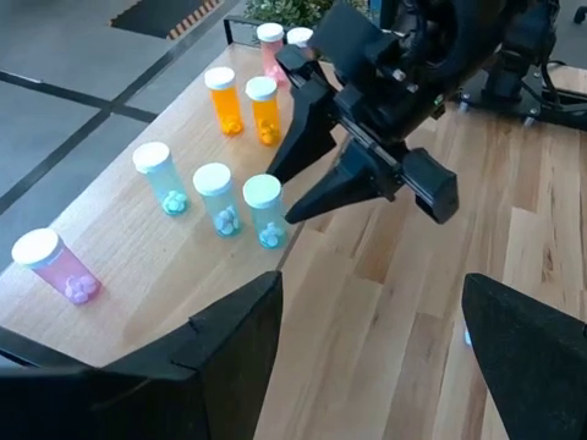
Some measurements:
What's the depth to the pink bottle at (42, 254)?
roughly 24.2 cm
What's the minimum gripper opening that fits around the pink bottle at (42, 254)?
roughly 2.6 cm
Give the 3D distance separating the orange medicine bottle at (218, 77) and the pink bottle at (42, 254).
roughly 20.1 cm
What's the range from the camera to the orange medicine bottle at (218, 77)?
roughly 35.4 cm
